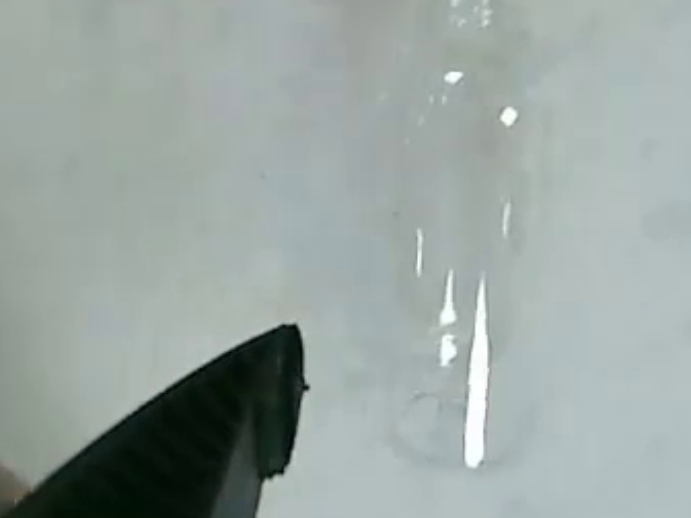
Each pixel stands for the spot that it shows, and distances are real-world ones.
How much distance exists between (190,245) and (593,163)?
102 mm

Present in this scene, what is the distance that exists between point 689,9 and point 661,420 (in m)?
0.11

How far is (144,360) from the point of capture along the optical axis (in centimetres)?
24.7

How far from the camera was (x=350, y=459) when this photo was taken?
0.26 metres

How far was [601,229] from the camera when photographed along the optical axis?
0.24 metres

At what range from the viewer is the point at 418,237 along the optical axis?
0.775ft

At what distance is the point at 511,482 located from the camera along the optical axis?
26.6cm

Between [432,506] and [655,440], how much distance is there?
0.06m

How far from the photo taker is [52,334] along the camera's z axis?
242mm

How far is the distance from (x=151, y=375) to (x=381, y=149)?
0.09 m

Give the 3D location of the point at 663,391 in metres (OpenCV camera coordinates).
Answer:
(0.086, 0.036, 0.259)

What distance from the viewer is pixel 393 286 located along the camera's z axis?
9.52 inches

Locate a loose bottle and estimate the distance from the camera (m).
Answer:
[457, 245], 0.236 m

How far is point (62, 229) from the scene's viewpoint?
0.23 metres

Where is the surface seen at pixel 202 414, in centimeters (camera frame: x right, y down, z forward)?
(-1.7, 1.8, 11.1)
